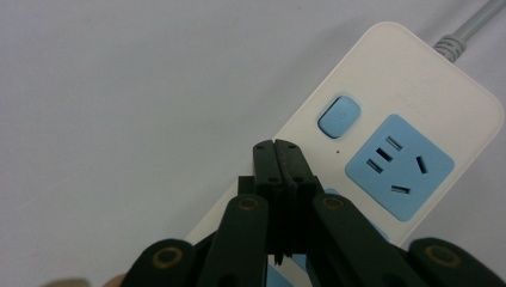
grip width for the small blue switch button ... 12 mm
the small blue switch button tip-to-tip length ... 18 mm
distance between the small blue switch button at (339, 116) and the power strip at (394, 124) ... 24 mm
